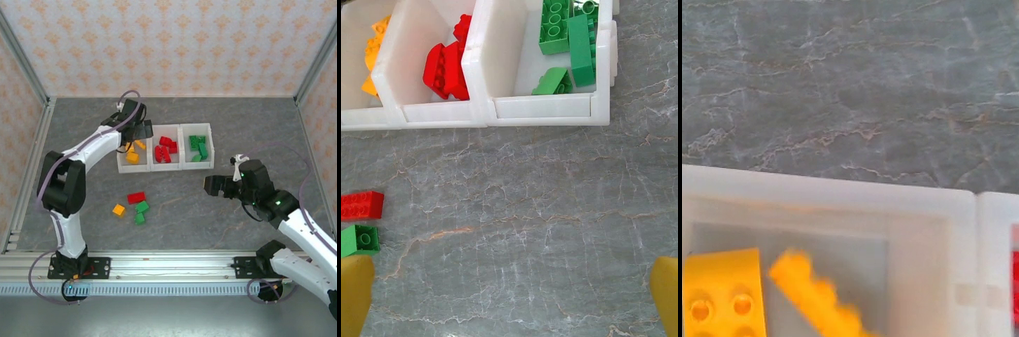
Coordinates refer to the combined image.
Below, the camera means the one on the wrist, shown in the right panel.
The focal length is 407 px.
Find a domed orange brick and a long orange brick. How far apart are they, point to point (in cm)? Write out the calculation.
Domed orange brick: at (726, 328), depth ≈ 15.6 cm
Long orange brick: at (829, 316), depth ≈ 18.0 cm
Difference across the image ≈ 4.1 cm
Depth difference = 18.0 − 15.6 = 2.4 cm
Distance = √(difference across the image² + depth difference²) = √(4.1² + 2.4²) = 4.8 cm
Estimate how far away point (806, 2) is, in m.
0.241
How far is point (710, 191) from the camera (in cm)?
13.2
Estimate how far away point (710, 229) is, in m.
0.206
